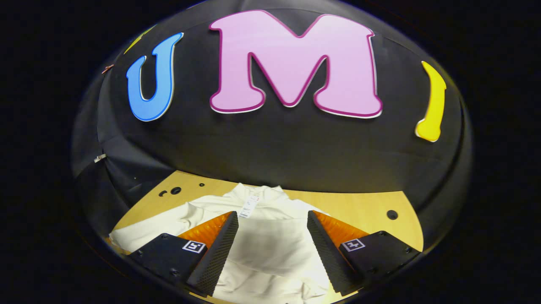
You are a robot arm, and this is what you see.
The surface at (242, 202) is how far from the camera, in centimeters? Close to 42.1 cm.
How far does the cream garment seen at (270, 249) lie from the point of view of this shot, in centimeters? The camera is 25.4 cm from the cream garment seen at (270, 249).
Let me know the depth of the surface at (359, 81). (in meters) It's roughly 0.184 m from the lens.
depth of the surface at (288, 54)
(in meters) 0.175 m from the camera.
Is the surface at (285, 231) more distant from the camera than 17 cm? yes
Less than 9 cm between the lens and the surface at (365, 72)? no
